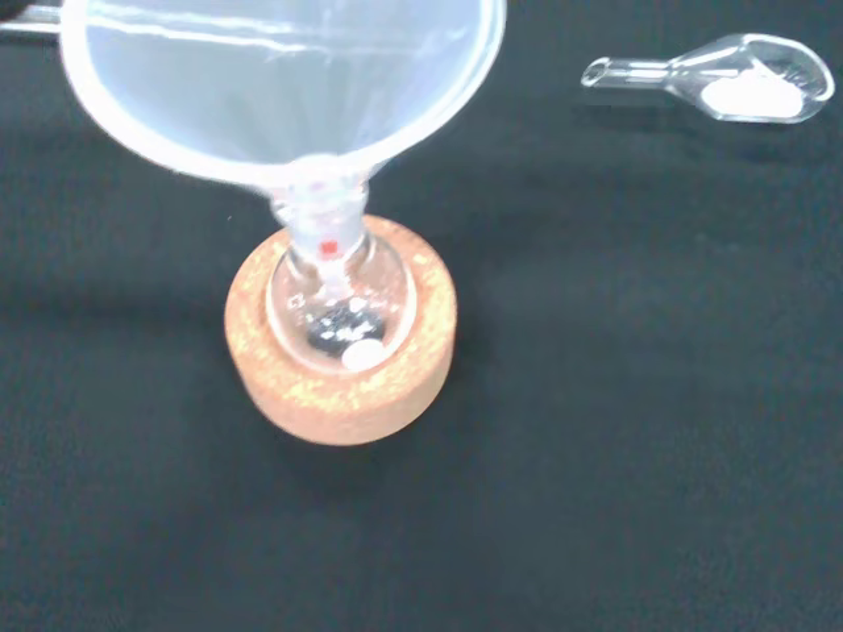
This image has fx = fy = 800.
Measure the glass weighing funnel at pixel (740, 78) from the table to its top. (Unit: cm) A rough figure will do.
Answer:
Its top is 2 cm up.
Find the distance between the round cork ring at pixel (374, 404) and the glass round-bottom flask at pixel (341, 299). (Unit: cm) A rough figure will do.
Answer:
Around 4 cm.
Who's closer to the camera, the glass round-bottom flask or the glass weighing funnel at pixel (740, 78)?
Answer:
That would be the glass round-bottom flask.
